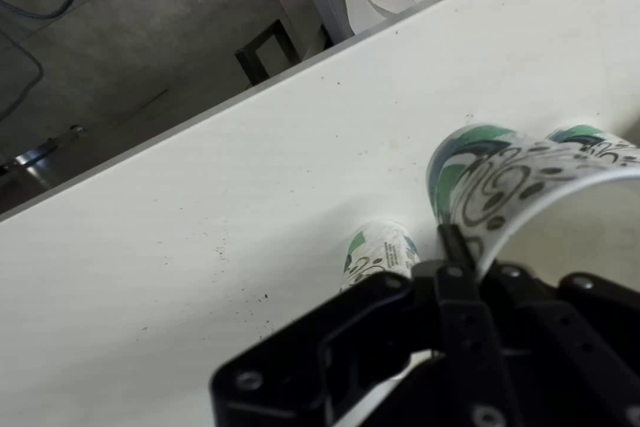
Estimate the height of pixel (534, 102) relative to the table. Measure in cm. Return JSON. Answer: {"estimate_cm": 0.0}
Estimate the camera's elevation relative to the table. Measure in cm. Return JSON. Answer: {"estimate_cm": 32.9}
